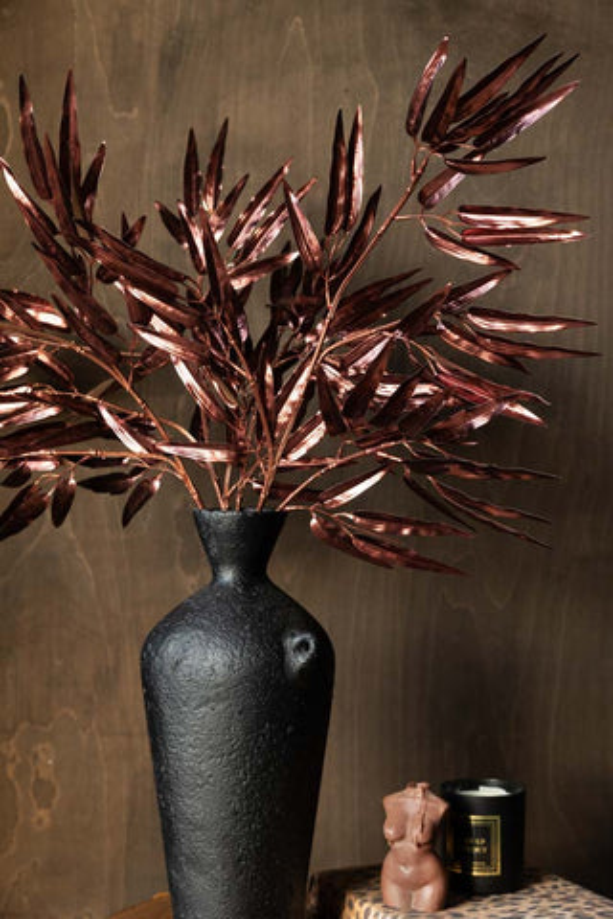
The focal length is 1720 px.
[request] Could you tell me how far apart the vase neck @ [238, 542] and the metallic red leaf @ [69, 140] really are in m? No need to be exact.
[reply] approximately 0.4m
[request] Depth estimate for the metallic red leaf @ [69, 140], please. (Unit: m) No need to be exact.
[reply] approximately 1.4m
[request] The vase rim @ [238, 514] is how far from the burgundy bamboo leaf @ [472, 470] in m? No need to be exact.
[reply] approximately 0.2m
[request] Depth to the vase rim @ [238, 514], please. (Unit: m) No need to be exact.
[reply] approximately 1.4m
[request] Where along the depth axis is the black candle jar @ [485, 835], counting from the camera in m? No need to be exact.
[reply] approximately 1.4m
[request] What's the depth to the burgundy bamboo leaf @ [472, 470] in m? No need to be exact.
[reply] approximately 1.4m
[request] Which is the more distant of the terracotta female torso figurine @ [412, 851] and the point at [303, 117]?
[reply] the point at [303, 117]
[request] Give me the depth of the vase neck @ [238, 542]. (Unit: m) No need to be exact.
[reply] approximately 1.4m
